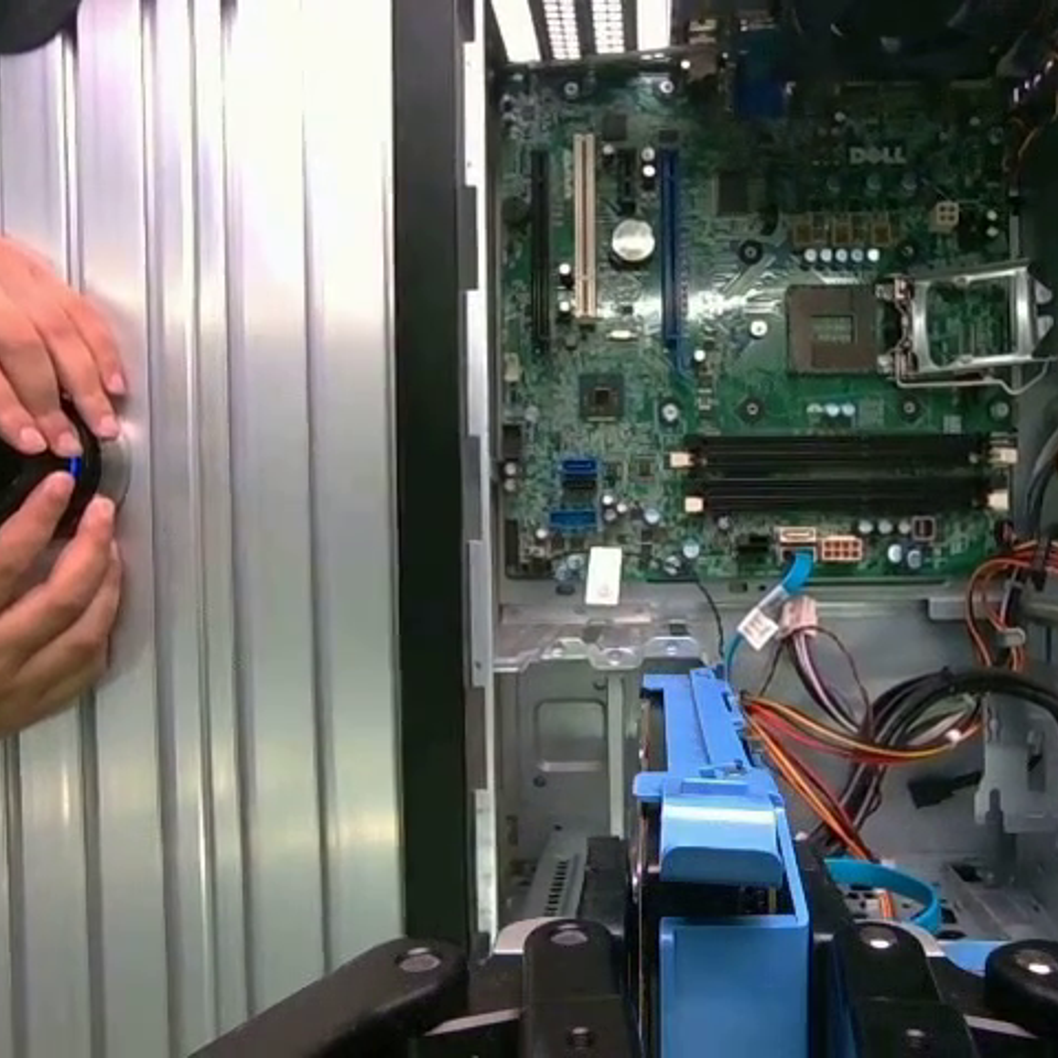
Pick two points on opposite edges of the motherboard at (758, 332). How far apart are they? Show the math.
Real size: about 22.8 cm
Edge pixels: (756, 83), (760, 575)
Size in pixels = sqrt((760 - 756)^2 + (575 - 83)^2) = 492 px
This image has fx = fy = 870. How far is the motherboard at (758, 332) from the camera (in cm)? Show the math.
Depth = focal length * real size / size in pixels = 870 * 22.8 / 492 = 40.3 cm
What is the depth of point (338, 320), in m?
0.433
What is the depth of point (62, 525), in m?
0.407
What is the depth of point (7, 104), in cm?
43.0
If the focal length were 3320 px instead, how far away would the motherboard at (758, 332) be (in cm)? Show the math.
Depth = focal length * real size / size in pixels = 3320 * 22.8 / 492 = 153.9 cm
